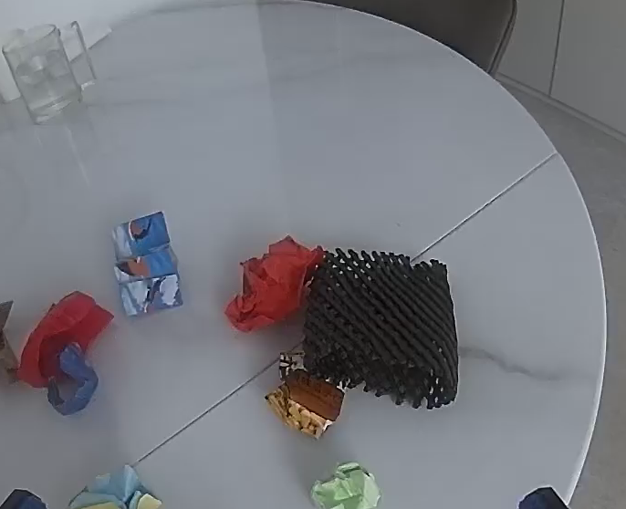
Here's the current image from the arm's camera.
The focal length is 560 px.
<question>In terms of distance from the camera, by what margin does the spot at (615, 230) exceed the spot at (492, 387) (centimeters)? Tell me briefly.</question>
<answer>Roughly 117.6cm.</answer>
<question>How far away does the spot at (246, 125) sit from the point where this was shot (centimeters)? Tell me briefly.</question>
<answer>65.0cm from the camera.</answer>
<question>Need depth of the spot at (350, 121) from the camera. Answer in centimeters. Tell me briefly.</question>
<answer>It's roughly 63.6cm from the lens.</answer>
